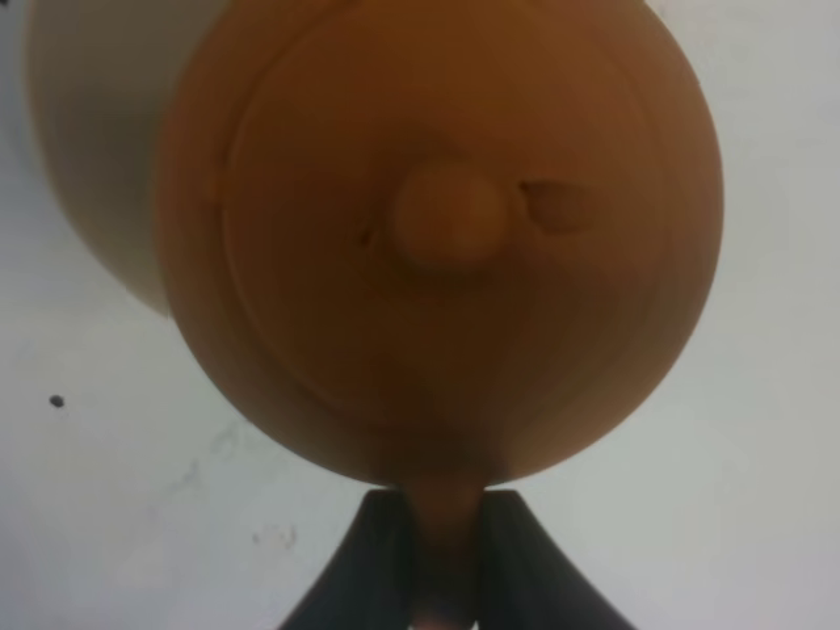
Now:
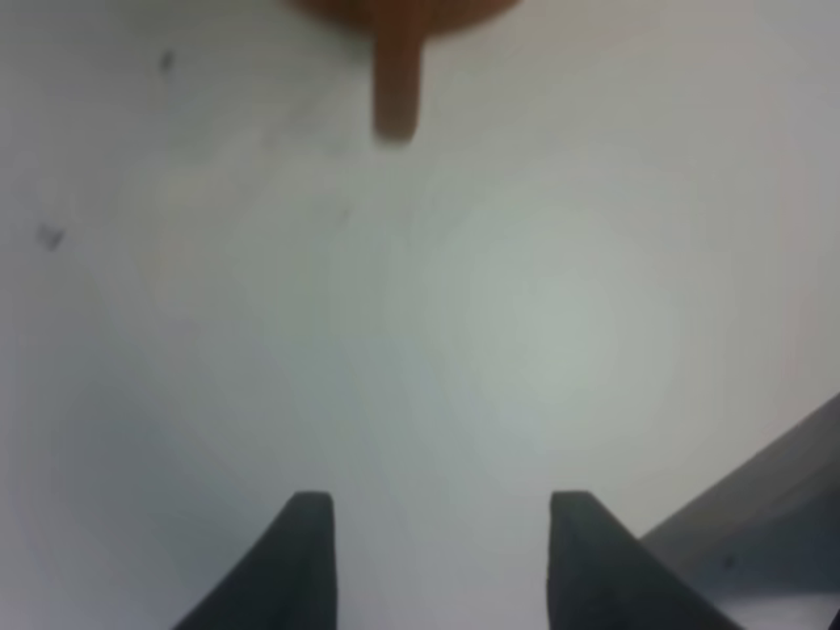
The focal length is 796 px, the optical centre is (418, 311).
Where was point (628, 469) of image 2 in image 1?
out of view
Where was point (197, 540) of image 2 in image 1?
out of view
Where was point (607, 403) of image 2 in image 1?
out of view
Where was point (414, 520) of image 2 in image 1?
out of view
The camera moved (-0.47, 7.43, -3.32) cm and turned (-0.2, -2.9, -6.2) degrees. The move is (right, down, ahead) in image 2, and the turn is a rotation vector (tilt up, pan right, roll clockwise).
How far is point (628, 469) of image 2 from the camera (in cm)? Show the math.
Same point in image 1: out of view, so can't triangulate
Depth by eye: about 28.9 cm
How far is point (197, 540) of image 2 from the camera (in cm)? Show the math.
Same point in image 1: out of view, so can't triangulate
Depth by eye: about 28.8 cm
